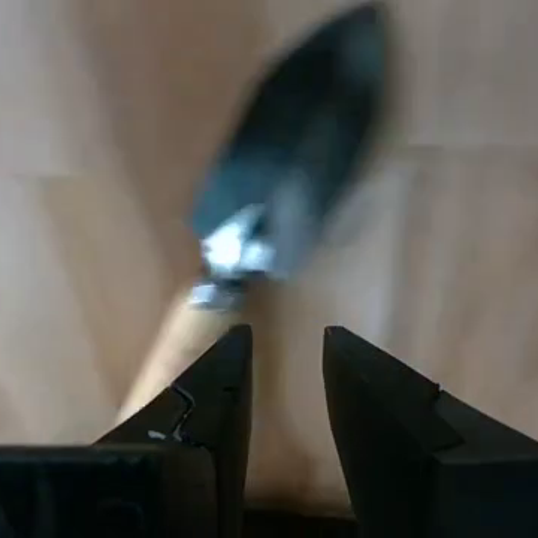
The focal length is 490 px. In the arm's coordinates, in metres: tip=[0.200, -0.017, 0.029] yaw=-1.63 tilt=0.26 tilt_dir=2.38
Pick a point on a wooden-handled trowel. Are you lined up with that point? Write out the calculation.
Wooden-handled trowel: pixel (286, 165)
Going straight down, the gripper lands at: (301, 273)
Gap right in the image ≈ -0.005 m
Gap up in the image ≈ 0.034 m
Image right, in the arm's axes = (cos(yaw), sin(yaw)) = (cos(-1.63), sin(-1.63)) = (-0.059, -0.998)
Image up, in the arm's axes = (-sin(yaw), cos(yaw)) = (0.998, -0.059)
Move = gap right * image right + gap up * image up = -0.005 * (-0.059, -0.998) + 0.034 * (0.998, -0.059) = (0.034, 0.003) m
Target = tip + move = (0.200, -0.017) + (0.034, 0.003) = (0.234, -0.014) m
Distance to move = sqrt(0.034^2 + 0.003^2) = 0.034 m
Lined up (within 0.02 m)? 0.034 >= 0.02, so no
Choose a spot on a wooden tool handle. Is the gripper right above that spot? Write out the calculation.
Wooden tool handle: pixel (196, 323)
Going straight down, the gripper lands at: (301, 273)
Gap right in the image ≈ -0.031 m
Gap up in the image ≈ -0.018 m
Image right, in the arm's axes = (cos(yaw), sin(yaw)) = (cos(-1.63), sin(-1.63)) = (-0.059, -0.998)
Image up, in the arm's axes = (-sin(yaw), cos(yaw)) = (0.998, -0.059)
Move = gap right * image right + gap up * image up = -0.031 * (-0.059, -0.998) + (-0.018) * (0.998, -0.059) = (-0.016, 0.032) m
Target = tip + move = (0.200, -0.017) + (-0.016, 0.032) = (0.184, 0.015) m
Distance to move = sqrt((-0.016)^2 + 0.032^2) = 0.036 m
Lined up (within 0.02 m)? 0.036 >= 0.02, so no
